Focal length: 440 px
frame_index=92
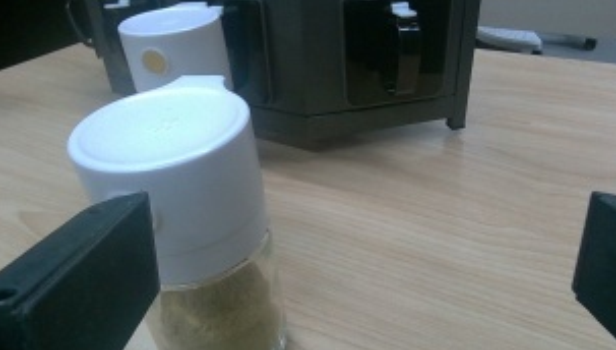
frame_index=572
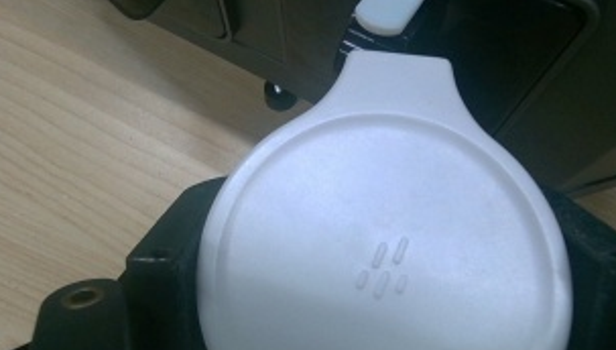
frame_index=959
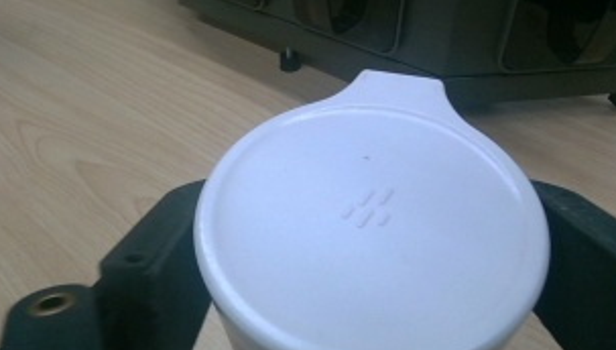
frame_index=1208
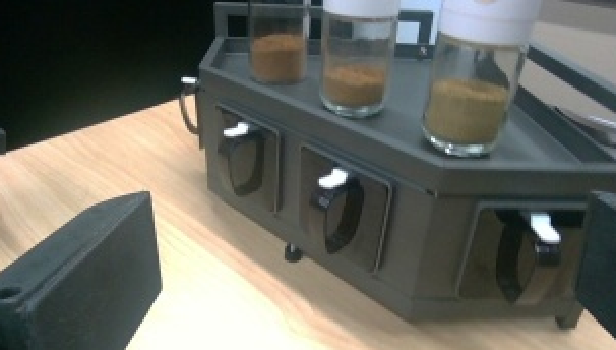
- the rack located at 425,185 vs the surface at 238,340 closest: rack located at 425,185
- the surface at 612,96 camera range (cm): 28.7
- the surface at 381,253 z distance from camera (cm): 32.6
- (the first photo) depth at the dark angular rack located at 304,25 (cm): 31.8
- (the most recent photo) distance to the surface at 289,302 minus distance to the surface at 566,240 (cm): 8.9
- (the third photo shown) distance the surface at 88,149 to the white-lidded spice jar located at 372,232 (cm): 27.3
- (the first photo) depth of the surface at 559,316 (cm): 22.9
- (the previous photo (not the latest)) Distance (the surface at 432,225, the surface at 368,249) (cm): 1.2
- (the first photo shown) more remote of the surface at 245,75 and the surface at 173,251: surface at 245,75
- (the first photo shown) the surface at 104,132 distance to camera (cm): 15.1
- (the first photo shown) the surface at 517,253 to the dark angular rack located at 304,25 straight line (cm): 21.1
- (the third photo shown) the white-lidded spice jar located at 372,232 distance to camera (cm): 7.4
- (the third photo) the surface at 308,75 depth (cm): 33.9
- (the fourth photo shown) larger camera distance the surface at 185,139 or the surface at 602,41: surface at 602,41
